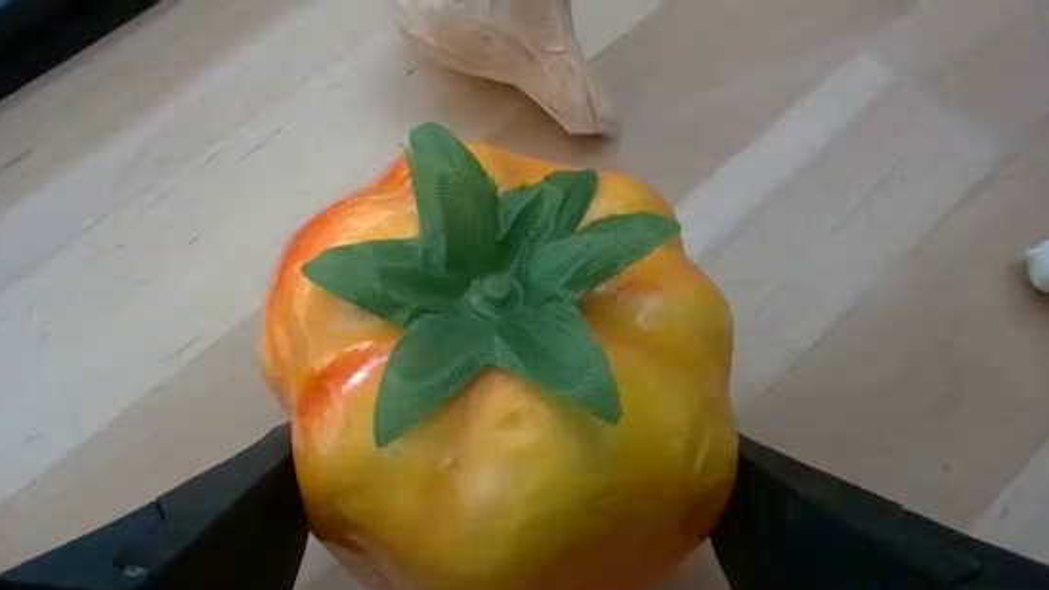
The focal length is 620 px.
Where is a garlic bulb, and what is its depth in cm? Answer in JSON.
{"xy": [497, 39], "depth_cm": 13.8}
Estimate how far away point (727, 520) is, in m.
0.10
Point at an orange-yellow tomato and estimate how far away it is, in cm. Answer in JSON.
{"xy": [528, 508], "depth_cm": 7.3}
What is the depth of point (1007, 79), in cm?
16.2
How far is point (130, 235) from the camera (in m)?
0.15
